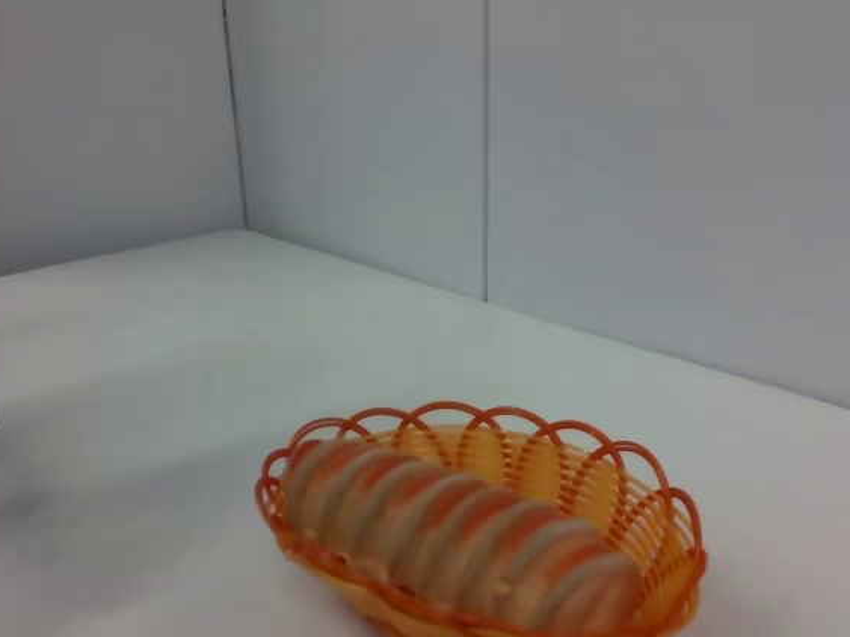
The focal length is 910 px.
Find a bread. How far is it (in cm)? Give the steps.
Location: (425, 529)
Edge pixels: (285, 484), (636, 601)
Apparent size = sqrt((636 - 285)**2 + (601 - 484)**2) = 370 px
True size ~ 14.7 cm
Distance from the camera = focal length * true size / apparent size = 910 * 14.7 / 370 = 36.2 cm
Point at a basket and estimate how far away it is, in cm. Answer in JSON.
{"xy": [649, 524], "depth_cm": 35.5}
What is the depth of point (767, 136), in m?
0.518
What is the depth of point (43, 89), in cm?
93.0
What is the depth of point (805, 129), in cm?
50.0
